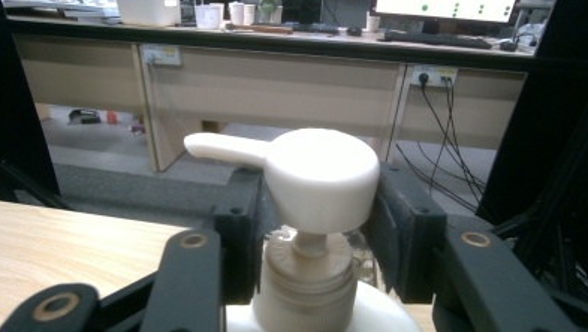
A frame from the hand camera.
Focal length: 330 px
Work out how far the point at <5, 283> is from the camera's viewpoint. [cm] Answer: 34.2 cm.
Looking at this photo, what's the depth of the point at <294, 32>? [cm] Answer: 155.7 cm.
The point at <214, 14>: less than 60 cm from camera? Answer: No.
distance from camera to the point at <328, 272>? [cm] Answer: 9.2 cm.
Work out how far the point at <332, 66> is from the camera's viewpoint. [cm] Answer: 140.9 cm.
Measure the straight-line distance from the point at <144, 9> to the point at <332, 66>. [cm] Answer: 85.8 cm.
